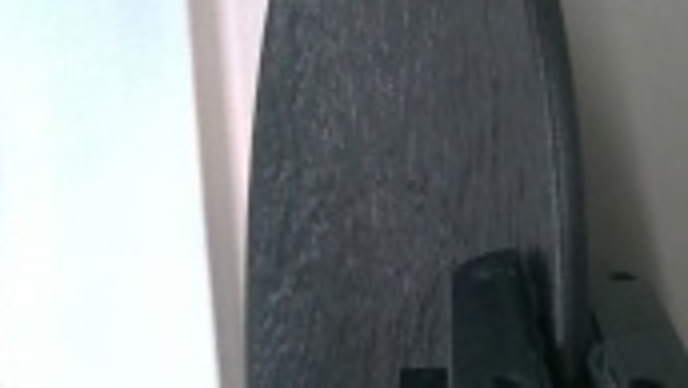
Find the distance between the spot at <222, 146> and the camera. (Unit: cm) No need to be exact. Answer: 30 centimeters
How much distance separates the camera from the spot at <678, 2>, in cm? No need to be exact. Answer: 16 centimeters
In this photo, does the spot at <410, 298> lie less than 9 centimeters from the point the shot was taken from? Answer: no
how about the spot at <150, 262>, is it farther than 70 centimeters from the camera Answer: no
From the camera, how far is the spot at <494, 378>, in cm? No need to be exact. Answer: 8 centimeters
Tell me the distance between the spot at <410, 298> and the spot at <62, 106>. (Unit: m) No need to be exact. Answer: 0.33 meters
